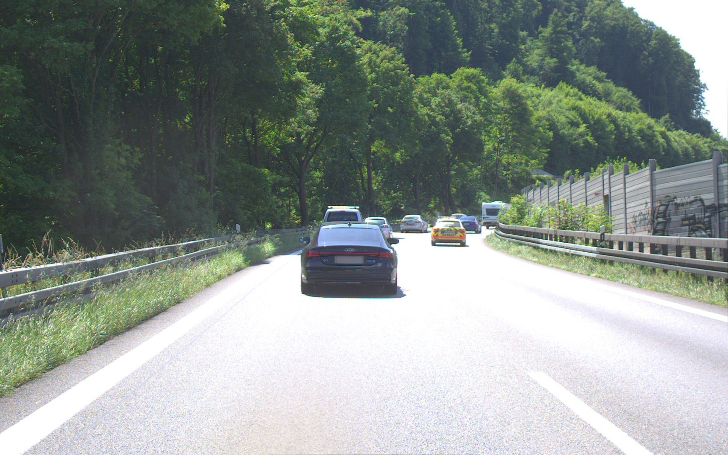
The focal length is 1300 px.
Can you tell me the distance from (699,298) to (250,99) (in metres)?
51.3

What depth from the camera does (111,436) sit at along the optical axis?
8.92m

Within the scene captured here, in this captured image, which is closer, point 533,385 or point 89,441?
point 89,441

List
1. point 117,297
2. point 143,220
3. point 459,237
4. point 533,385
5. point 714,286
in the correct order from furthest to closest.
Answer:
point 459,237 → point 143,220 → point 714,286 → point 117,297 → point 533,385

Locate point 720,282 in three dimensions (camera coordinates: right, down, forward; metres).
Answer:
(6.89, 1.13, 24.93)

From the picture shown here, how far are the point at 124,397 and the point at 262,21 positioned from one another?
149ft

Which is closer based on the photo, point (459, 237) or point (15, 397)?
point (15, 397)

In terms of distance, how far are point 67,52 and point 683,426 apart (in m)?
34.1

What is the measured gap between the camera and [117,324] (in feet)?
51.9

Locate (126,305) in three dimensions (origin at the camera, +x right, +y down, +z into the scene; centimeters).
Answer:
(-300, 104, 1654)

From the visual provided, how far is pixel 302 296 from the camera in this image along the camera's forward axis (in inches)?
947

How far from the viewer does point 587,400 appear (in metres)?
10.8

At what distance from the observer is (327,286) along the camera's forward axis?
79.4 feet

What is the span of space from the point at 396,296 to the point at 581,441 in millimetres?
15539

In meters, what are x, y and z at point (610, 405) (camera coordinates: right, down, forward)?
(2.02, 1.47, 10.53)

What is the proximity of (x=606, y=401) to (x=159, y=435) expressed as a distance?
152 inches

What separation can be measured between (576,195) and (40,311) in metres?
46.2

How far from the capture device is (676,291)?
2676 centimetres

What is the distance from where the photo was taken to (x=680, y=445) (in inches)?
343

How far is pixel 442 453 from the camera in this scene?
27.3 ft

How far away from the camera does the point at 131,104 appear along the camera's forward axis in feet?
186

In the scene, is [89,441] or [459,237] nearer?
[89,441]

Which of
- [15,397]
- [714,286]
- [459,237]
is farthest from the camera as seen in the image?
[459,237]
